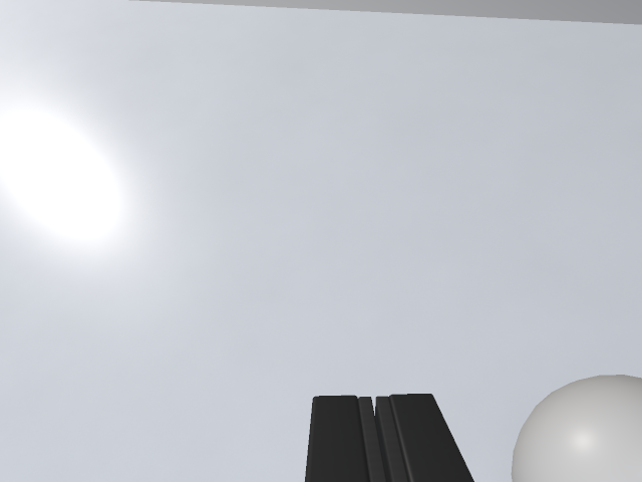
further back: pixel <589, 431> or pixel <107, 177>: pixel <107, 177>
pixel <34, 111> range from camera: 37.7cm
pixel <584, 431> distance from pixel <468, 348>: 8.2cm
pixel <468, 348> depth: 23.0cm
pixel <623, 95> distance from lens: 29.5cm
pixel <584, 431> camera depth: 14.9cm
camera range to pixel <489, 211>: 26.8cm
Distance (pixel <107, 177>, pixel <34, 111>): 10.1cm
